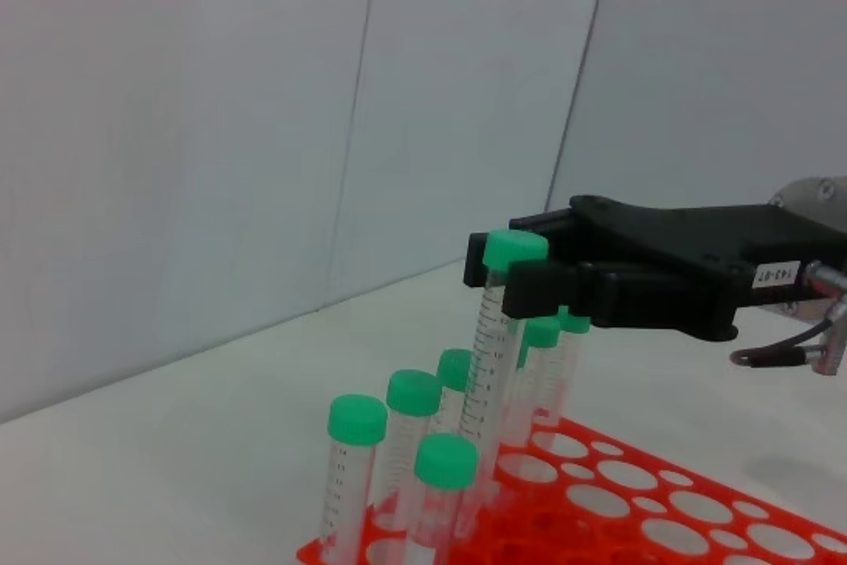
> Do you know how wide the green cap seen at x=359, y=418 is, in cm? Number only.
2.0
